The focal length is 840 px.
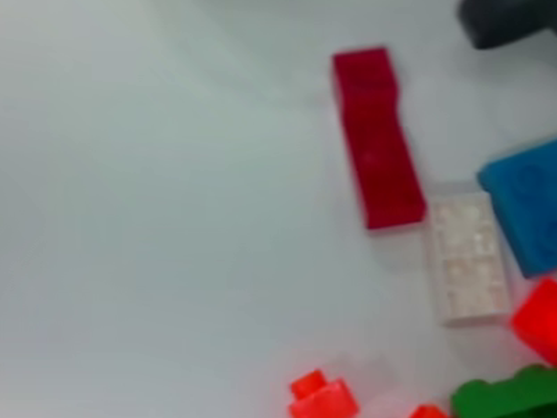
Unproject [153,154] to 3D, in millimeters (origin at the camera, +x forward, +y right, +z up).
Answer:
(238, -36, 15)

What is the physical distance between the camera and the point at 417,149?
0.241 metres

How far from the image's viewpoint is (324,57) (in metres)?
0.247

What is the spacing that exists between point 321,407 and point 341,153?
7.2 centimetres

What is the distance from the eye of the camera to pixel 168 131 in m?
0.240

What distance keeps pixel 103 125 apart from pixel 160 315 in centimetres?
5.7

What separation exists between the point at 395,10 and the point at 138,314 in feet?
0.380

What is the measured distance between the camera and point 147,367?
225 millimetres

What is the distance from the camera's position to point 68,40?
24.5cm

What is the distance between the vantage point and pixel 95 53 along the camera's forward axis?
0.244 m

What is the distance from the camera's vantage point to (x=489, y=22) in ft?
0.768

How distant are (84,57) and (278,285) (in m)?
0.088

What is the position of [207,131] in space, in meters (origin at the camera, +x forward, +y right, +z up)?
(0.240, -0.020, 0.022)

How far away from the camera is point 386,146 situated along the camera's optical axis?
0.769 ft

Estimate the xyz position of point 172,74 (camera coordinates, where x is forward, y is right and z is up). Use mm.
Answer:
(244, -31, 39)

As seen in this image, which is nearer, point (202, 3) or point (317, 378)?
point (317, 378)

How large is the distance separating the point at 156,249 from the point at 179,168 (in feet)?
0.079

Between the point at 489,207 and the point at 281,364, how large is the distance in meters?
0.070

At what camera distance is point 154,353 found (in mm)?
225
